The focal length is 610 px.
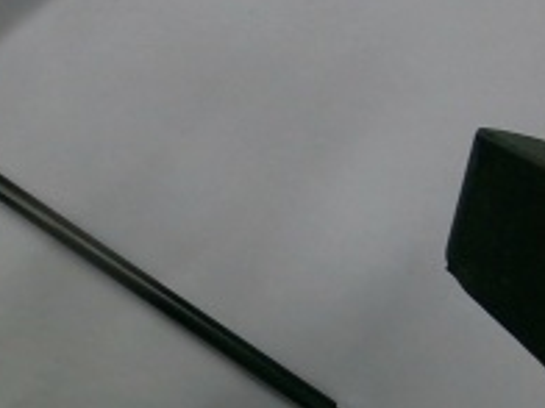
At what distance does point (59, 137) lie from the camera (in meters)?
0.150

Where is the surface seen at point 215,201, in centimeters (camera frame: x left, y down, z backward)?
(1.5, -0.1, -15.4)

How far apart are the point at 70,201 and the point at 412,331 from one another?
0.091 metres

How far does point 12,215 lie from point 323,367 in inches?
3.42

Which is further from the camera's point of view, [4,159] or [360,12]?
[360,12]

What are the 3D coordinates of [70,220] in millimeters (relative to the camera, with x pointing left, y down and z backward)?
(51, 4, -147)

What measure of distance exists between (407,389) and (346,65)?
83 mm

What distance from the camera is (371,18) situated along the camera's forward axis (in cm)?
16.8

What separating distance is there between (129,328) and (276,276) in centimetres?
3.9

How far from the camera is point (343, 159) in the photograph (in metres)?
0.162

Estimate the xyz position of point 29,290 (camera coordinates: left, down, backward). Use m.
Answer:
(0.061, 0.022, -0.143)

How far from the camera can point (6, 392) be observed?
0.139 meters

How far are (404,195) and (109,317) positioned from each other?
0.265 feet

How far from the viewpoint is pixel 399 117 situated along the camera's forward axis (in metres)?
0.166

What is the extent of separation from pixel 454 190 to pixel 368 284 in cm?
3.3

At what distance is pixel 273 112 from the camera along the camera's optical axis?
0.160m

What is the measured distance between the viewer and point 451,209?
0.540 ft

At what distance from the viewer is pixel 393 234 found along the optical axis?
0.528ft

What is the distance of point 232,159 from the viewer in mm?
157
